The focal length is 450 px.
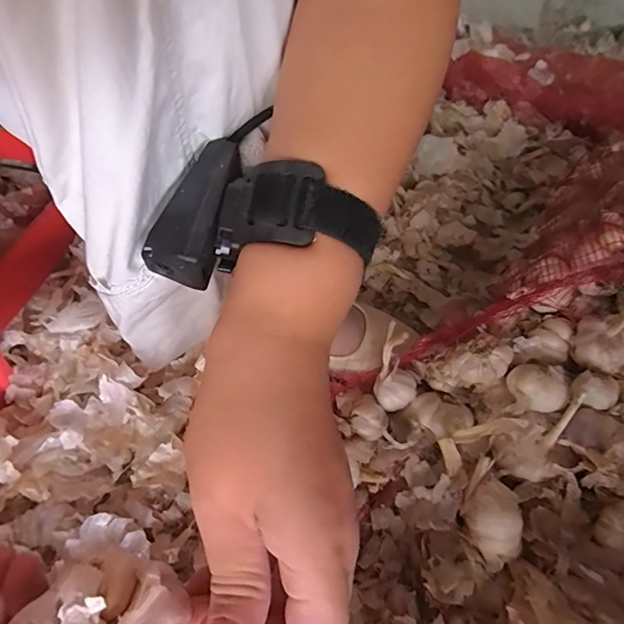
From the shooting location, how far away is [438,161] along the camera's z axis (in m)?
0.65

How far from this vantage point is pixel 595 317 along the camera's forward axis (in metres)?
0.37

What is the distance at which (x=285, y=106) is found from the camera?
0.24 metres

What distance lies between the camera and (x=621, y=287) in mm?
340

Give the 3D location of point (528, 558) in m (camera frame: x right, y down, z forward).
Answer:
(0.150, 0.171, 0.314)

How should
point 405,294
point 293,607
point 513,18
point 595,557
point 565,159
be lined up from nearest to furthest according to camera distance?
point 293,607 < point 595,557 < point 405,294 < point 565,159 < point 513,18

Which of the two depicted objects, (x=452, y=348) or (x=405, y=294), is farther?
(x=405, y=294)

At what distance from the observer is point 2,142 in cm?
54.6

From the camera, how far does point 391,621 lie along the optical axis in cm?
30.0

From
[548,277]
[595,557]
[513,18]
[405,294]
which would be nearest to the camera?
[595,557]

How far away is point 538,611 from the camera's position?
274mm

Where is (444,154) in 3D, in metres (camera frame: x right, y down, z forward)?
(0.189, -0.226, 0.648)

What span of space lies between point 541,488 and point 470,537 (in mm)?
68

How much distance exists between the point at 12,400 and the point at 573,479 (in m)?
0.47

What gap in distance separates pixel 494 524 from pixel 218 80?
31.8 cm

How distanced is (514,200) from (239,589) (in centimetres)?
64.1

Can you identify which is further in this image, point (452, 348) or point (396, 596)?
point (452, 348)

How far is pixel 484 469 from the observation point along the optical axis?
1.100ft

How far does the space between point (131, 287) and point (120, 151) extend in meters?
0.08

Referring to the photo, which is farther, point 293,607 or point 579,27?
point 579,27

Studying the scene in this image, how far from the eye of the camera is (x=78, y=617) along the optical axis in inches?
5.94

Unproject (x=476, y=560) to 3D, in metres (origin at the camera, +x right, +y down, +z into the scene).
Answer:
(0.115, 0.175, 0.318)

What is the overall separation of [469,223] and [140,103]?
1.656 feet
